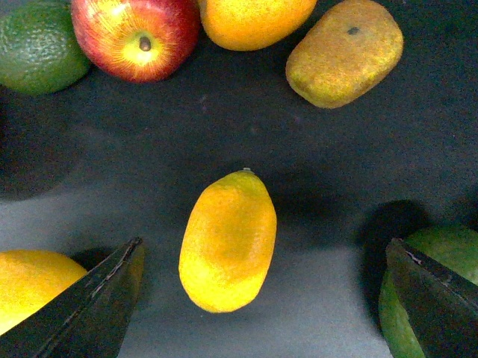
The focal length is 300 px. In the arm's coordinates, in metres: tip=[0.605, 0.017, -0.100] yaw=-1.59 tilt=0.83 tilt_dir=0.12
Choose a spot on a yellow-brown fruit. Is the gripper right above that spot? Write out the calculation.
Yellow-brown fruit: at (343, 51)
Going straight down, the gripper lands at: (269, 258)
Error right in the image ≈ 0.045 m
Error up in the image ≈ 0.118 m
Image right, in the arm's axes = (cos(yaw), sin(yaw)) = (cos(-1.59), sin(-1.59)) = (-0.019, -1.000)
Image up, in the arm's axes = (-sin(yaw), cos(yaw)) = (1.000, -0.019)
Move = error right × image right + error up × image up = 0.045 × (-0.019, -1.000) + 0.118 × (1.000, -0.019) = (0.117, -0.047) m
New position = tip + move = (0.605, 0.017) + (0.117, -0.047) = (0.722, -0.030) m
Distance to move = √(0.117² + (-0.047)²) = 0.126 m
Lined up (within 0.02 m)? 0.126 ≥ 0.02, so no
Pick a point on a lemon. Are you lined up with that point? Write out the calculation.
Lemon: at (228, 239)
Going straight down, the gripper lands at: (269, 258)
Error right in the image ≈ -0.021 m
Error up in the image ≈ 0.009 m
Image right, in the arm's axes = (cos(yaw), sin(yaw)) = (cos(-1.59), sin(-1.59)) = (-0.019, -1.000)
Image up, in the arm's axes = (-sin(yaw), cos(yaw)) = (1.000, -0.019)
Move = error right × image right + error up × image up = -0.021 × (-0.019, -1.000) + 0.009 × (1.000, -0.019) = (0.009, 0.021) m
New position = tip + move = (0.605, 0.017) + (0.009, 0.021) = (0.614, 0.038) m
Distance to move = √(0.009² + 0.021²) = 0.023 m
Lined up (within 0.02 m)? 0.023 ≥ 0.02, so no
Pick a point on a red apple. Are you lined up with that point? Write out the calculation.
Red apple: at (136, 37)
Going straight down, the gripper lands at: (269, 258)
Error right in the image ≈ -0.077 m
Error up in the image ≈ 0.127 m
Image right, in the arm's axes = (cos(yaw), sin(yaw)) = (cos(-1.59), sin(-1.59)) = (-0.019, -1.000)
Image up, in the arm's axes = (-sin(yaw), cos(yaw)) = (1.000, -0.019)
Move = error right × image right + error up × image up = -0.077 × (-0.019, -1.000) + 0.127 × (1.000, -0.019) = (0.128, 0.075) m
New position = tip + move = (0.605, 0.017) + (0.128, 0.075) = (0.733, 0.092) m
Distance to move = √(0.128² + 0.075²) = 0.148 m
Lined up (within 0.02 m)? 0.148 ≥ 0.02, so no
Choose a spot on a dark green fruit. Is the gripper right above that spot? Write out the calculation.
Dark green fruit: at (42, 45)
Going straight down, the gripper lands at: (269, 258)
Error right in the image ≈ -0.151 m
Error up in the image ≈ 0.136 m
Image right, in the arm's axes = (cos(yaw), sin(yaw)) = (cos(-1.59), sin(-1.59)) = (-0.019, -1.000)
Image up, in the arm's axes = (-sin(yaw), cos(yaw)) = (1.000, -0.019)
Move = error right × image right + error up × image up = -0.151 × (-0.019, -1.000) + 0.136 × (1.000, -0.019) = (0.139, 0.148) m
New position = tip + move = (0.605, 0.017) + (0.139, 0.148) = (0.744, 0.165) m
Distance to move = √(0.139² + 0.148²) = 0.203 m
Lined up (within 0.02 m)? 0.203 ≥ 0.02, so no
